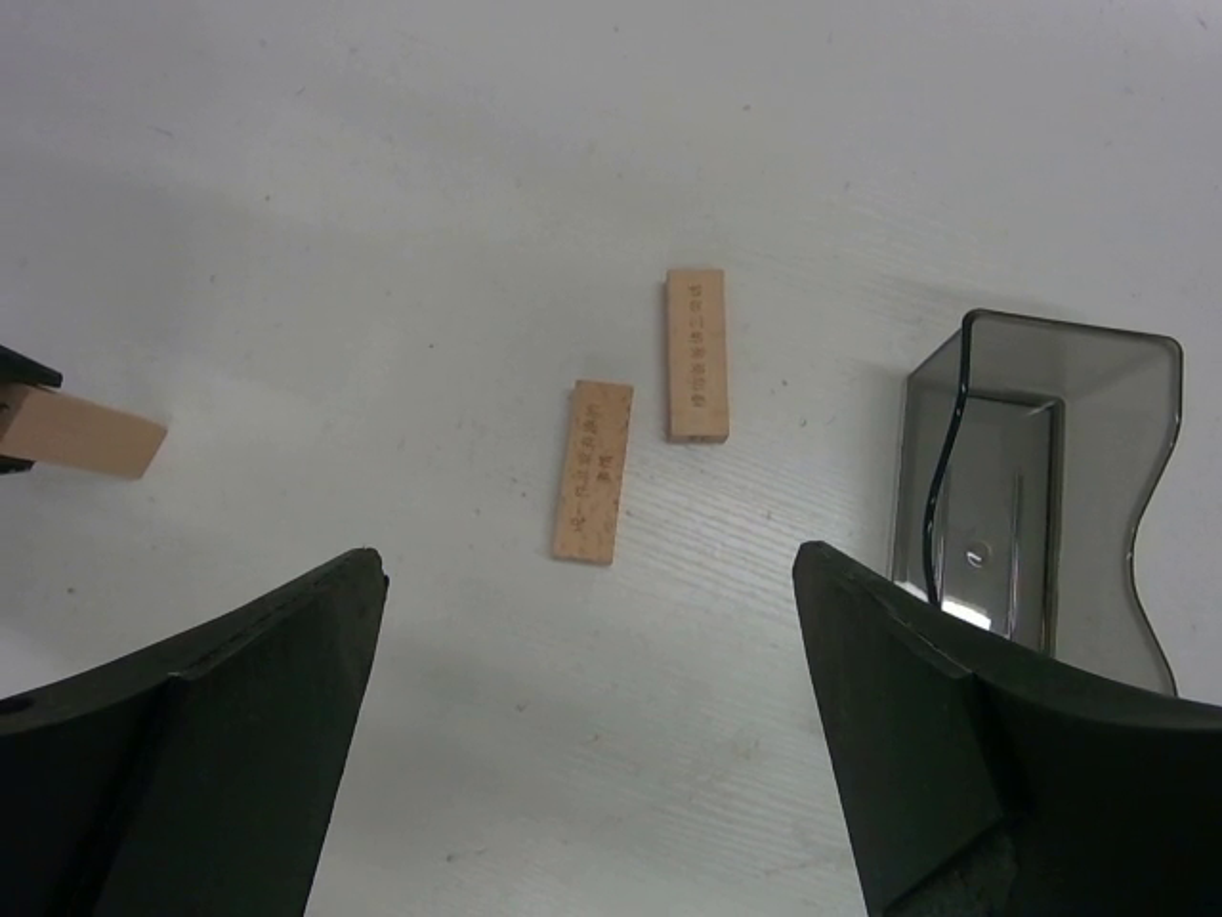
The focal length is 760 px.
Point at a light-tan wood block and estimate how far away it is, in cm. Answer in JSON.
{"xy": [52, 428], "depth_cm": 26.8}
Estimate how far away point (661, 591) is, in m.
0.314
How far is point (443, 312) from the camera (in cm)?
33.7
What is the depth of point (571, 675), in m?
0.308
